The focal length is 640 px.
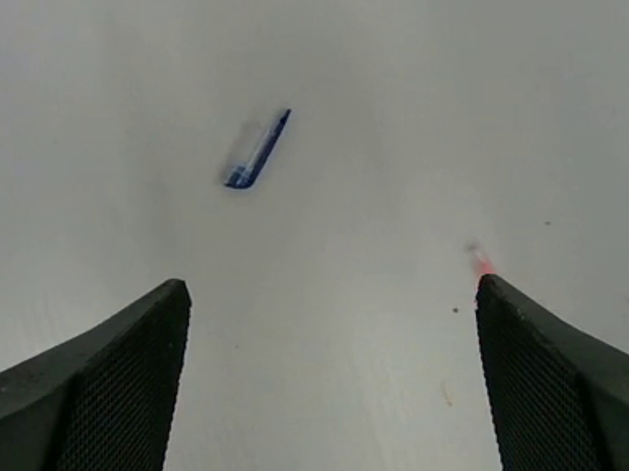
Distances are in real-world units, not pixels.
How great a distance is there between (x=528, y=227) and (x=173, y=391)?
0.268 metres

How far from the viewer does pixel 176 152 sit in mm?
312

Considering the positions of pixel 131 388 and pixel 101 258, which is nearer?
pixel 131 388

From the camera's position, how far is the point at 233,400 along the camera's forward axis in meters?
0.316

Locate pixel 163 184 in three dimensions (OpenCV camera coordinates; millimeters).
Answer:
(-73, -25, 310)

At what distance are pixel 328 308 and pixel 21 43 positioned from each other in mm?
194

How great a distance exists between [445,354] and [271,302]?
0.326 ft

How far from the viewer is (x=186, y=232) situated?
312 mm

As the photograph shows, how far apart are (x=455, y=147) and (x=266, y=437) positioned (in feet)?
0.596

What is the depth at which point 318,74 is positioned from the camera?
33.0cm

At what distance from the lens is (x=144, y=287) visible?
0.307 meters

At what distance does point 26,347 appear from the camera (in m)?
0.294

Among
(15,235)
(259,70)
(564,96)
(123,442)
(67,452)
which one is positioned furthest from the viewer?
(564,96)

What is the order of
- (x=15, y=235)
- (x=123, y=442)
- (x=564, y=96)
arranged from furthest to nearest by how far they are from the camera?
(x=564, y=96) → (x=15, y=235) → (x=123, y=442)

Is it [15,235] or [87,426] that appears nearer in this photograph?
[87,426]

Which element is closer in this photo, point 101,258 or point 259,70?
point 101,258

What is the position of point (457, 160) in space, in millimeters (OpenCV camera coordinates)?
(78, -41, 348)

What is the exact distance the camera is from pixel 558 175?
0.363 meters

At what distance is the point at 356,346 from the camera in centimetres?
33.2

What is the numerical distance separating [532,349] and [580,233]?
28.8 cm

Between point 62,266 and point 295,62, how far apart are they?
151 mm

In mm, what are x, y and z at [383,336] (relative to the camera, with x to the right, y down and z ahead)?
(36, 53, 335)

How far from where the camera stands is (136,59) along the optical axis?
0.308 m
